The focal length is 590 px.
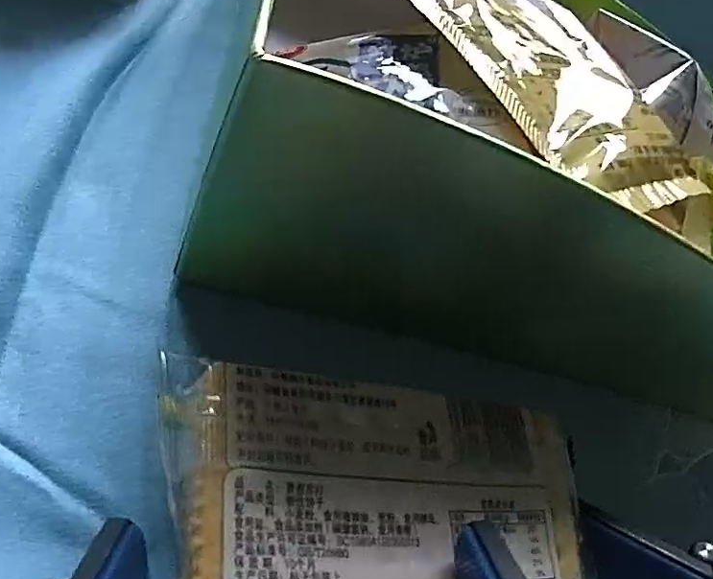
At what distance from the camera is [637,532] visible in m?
0.14

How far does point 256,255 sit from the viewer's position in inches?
5.53

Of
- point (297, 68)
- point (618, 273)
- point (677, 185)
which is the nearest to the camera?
point (297, 68)

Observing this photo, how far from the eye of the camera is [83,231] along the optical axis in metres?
0.14

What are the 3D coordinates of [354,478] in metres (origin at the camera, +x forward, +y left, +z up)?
(0.120, 0.000, -0.040)

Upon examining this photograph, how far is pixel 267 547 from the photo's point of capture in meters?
0.10

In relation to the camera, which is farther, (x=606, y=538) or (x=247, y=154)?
(x=606, y=538)

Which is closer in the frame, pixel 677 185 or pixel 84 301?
pixel 84 301

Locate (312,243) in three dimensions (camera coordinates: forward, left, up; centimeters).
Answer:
(13.7, 1.0, 1.1)

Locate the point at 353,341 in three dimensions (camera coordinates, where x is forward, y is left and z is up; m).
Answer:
(0.161, 0.001, -0.014)

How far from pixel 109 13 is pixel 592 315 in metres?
0.20

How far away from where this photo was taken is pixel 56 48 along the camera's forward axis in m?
0.17

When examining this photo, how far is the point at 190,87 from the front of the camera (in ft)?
0.62

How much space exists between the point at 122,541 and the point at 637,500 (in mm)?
164

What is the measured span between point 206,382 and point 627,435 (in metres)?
0.15

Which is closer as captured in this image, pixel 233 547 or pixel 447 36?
pixel 233 547

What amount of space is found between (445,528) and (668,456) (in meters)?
0.12

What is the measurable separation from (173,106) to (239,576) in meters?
0.15

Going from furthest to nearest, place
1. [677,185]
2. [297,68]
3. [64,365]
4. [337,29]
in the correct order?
[337,29]
[677,185]
[64,365]
[297,68]

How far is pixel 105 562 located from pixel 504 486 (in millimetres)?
94

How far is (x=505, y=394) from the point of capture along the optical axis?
17.4 cm

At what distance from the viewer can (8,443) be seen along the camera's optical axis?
106 millimetres

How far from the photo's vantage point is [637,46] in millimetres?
220
